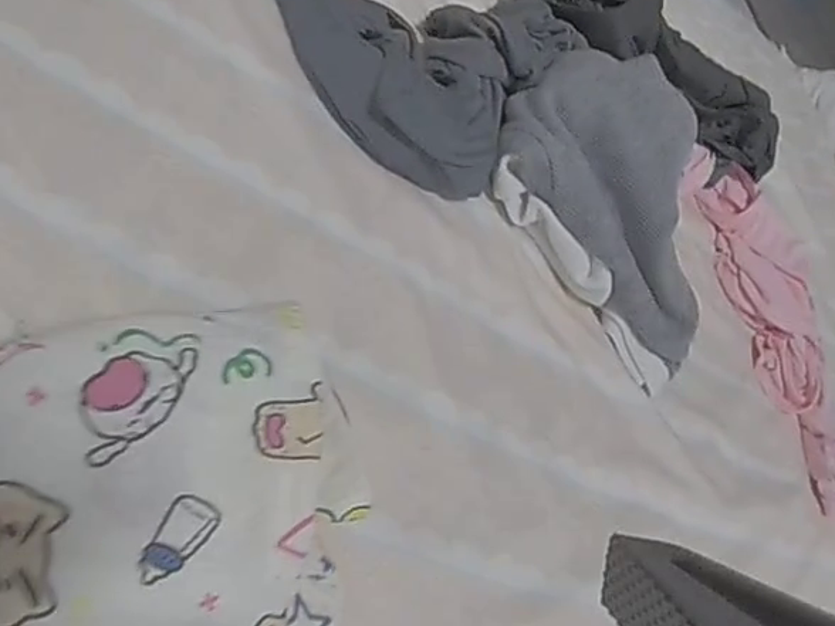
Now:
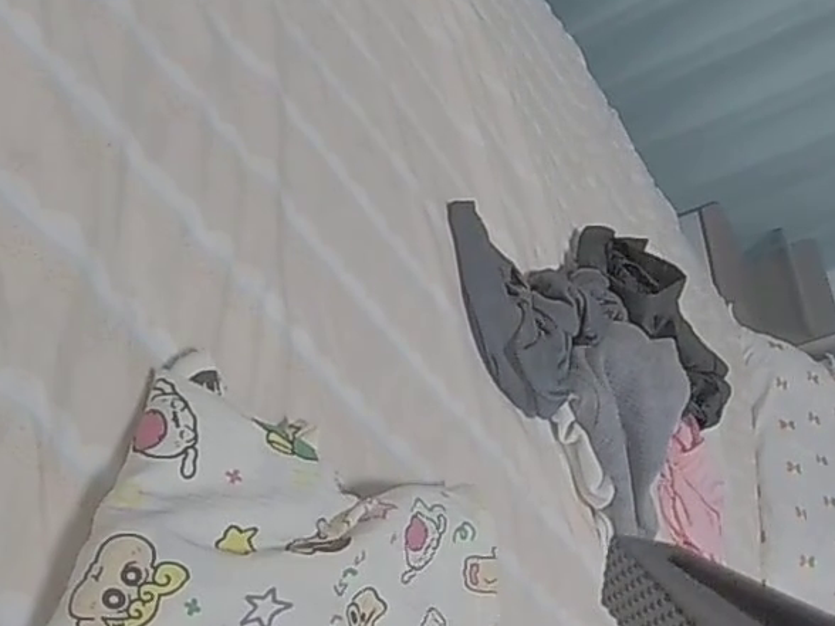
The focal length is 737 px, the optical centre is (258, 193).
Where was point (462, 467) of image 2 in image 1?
[304, 281]
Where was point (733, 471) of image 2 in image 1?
[823, 231]
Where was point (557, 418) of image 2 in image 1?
[498, 191]
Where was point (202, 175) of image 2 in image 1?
out of view
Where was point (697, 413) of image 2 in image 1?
[741, 160]
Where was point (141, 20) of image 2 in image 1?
out of view
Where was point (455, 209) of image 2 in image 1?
out of view
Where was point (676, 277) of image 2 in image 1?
out of view
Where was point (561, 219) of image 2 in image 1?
out of view
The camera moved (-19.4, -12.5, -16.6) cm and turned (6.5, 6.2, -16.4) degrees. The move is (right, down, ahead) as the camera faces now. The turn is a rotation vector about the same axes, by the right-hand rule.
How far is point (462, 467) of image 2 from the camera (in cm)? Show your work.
Match in image 1: (304, 281)
Lens distortion: too large to triangulate
Depth by eye ≈ 54.5 cm
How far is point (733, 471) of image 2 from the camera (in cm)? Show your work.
Match in image 1: (823, 231)
Lens distortion: too large to triangulate
Depth by eye ≈ 118.2 cm
